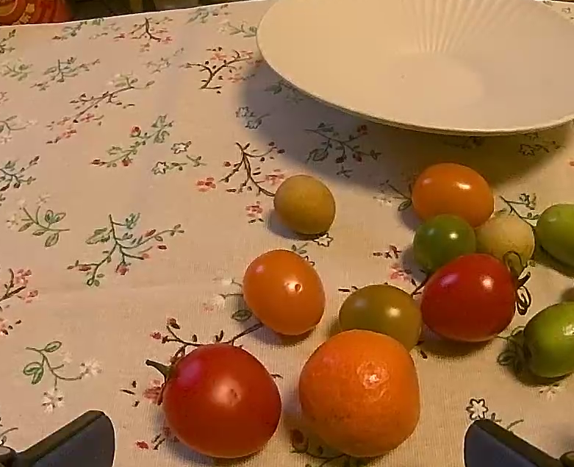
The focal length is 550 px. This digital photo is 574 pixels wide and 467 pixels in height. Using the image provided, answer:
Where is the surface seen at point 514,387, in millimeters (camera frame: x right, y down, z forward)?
(89, 58, 194)

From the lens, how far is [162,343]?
0.222 m

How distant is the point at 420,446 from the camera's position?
18.2cm

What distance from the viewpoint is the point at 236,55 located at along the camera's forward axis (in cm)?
37.5

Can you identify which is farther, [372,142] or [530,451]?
[372,142]

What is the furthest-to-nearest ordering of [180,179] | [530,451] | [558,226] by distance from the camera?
[180,179], [558,226], [530,451]

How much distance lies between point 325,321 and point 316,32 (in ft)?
0.666

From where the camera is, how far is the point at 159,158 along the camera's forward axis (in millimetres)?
301

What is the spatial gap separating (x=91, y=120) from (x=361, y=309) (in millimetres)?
229

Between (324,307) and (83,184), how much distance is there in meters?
0.165

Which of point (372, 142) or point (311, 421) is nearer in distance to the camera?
point (311, 421)

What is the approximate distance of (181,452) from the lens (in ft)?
0.616

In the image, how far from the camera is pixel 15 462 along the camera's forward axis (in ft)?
0.310

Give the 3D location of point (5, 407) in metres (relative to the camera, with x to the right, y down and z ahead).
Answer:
(-0.121, 0.072, 0.204)

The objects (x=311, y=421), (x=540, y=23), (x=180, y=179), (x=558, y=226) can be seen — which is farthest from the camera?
(x=540, y=23)

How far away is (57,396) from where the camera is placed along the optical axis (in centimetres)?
20.7

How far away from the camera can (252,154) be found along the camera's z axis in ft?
0.990

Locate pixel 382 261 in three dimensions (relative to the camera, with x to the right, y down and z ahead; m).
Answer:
(0.043, 0.012, 0.243)

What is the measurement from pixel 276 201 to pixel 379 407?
11.6 centimetres

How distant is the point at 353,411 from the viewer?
16.3 cm

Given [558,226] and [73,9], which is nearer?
[558,226]

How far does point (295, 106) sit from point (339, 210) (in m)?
0.090

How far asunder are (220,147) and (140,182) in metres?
0.050
